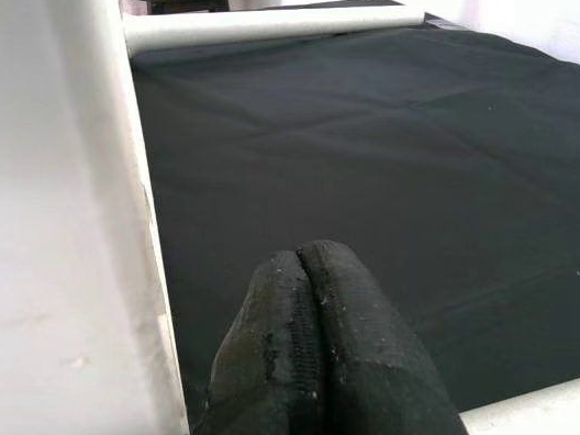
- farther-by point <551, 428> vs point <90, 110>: 0.126 metres
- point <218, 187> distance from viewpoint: 0.329 metres
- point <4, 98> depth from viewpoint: 0.056 metres
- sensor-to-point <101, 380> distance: 0.071 metres
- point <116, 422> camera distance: 0.073 metres
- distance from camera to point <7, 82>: 0.055 metres
